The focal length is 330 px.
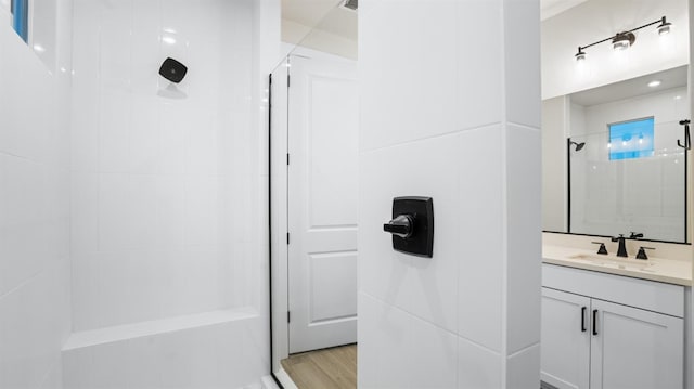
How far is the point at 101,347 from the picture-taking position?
5.56ft

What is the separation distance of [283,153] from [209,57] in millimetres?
838

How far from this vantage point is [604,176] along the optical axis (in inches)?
92.0

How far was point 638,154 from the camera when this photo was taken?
2.16 metres

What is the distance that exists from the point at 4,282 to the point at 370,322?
1.09 metres

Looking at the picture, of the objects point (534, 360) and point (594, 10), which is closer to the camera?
point (534, 360)

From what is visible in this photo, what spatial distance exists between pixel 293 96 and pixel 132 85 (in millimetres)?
967

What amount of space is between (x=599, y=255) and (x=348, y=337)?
2.00 m

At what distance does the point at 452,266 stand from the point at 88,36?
2.26 meters

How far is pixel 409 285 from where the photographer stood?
784 millimetres

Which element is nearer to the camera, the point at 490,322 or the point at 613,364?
the point at 490,322

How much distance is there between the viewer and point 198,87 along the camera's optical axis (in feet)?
6.95

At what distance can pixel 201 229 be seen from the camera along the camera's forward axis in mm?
2111

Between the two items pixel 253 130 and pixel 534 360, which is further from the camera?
pixel 253 130

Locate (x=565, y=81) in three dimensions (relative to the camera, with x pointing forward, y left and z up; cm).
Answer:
(266, -173, 90)

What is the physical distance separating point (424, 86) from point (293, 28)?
2471mm

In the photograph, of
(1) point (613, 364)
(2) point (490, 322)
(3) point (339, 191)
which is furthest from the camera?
(1) point (613, 364)

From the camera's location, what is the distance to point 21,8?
1370 mm

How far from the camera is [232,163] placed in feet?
7.22

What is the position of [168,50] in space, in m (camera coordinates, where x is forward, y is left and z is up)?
(2.04, 1.08, 0.88)

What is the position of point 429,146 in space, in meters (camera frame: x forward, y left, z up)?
(0.73, -0.18, 0.10)

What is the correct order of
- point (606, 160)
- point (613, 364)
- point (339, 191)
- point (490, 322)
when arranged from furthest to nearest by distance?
point (606, 160) → point (613, 364) → point (339, 191) → point (490, 322)

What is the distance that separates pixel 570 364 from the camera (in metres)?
1.96
